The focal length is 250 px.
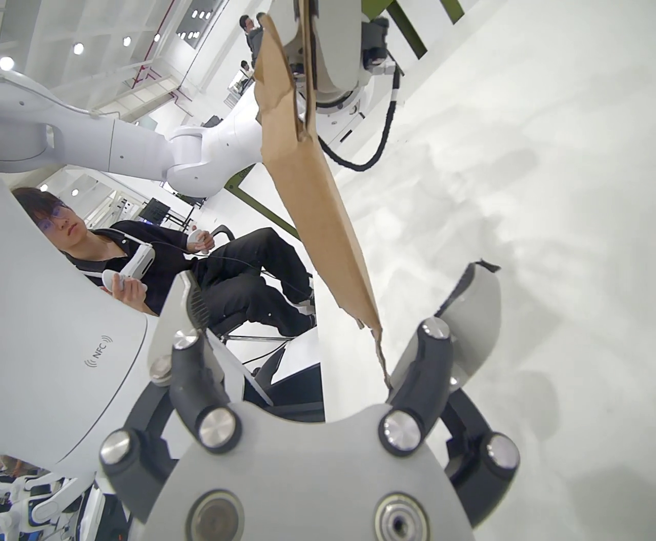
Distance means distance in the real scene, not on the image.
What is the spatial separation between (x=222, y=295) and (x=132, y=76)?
7.057 m

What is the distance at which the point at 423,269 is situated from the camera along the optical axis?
0.897 ft

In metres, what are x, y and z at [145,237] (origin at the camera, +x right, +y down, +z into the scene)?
(-0.687, -0.105, 1.002)

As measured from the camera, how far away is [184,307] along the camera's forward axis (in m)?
0.098

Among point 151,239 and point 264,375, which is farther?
point 151,239

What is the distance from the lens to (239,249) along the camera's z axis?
1.054 meters

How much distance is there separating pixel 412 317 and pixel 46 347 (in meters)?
0.379

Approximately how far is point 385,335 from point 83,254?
1052mm

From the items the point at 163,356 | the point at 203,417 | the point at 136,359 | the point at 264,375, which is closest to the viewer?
the point at 203,417

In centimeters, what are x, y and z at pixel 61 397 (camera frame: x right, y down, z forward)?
(-25.8, 13.9, 23.7)

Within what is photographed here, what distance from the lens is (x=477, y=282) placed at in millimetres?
82

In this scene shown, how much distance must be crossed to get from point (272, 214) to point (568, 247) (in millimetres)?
685

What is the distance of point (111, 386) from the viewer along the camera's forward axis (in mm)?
269

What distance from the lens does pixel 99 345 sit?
0.274 meters

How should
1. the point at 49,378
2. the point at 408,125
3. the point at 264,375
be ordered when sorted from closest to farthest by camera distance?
1. the point at 49,378
2. the point at 408,125
3. the point at 264,375

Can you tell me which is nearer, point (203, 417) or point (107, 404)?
point (203, 417)

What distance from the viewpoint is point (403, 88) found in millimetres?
502

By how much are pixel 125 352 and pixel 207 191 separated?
0.968 feet

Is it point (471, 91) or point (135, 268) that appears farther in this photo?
point (135, 268)

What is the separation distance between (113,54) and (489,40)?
23.619 ft

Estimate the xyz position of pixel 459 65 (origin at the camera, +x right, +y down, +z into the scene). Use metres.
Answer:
(0.248, -0.331, 0.378)

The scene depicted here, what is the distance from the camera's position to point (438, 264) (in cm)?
26.1

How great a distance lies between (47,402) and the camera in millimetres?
228
